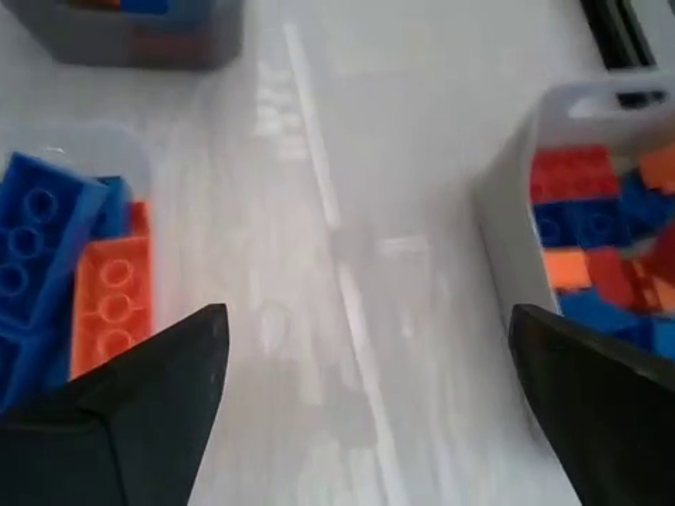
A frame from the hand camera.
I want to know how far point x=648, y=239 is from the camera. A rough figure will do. 11 in.
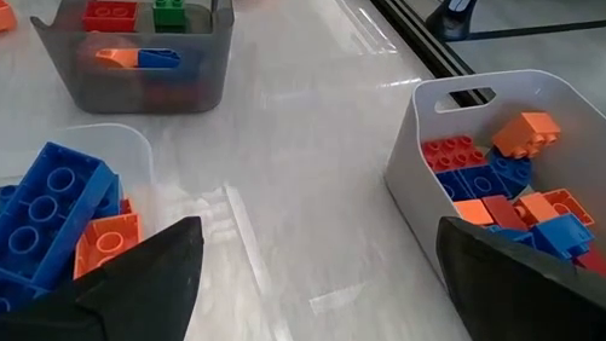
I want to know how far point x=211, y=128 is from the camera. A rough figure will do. 13 in.
